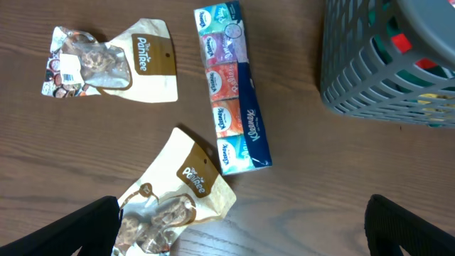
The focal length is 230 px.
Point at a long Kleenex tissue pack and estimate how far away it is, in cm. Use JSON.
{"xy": [242, 143], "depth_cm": 32.5}
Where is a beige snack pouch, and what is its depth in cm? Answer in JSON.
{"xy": [180, 196], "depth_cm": 34.5}
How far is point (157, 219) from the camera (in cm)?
34.7
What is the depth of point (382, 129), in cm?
37.9
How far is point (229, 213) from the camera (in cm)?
37.0
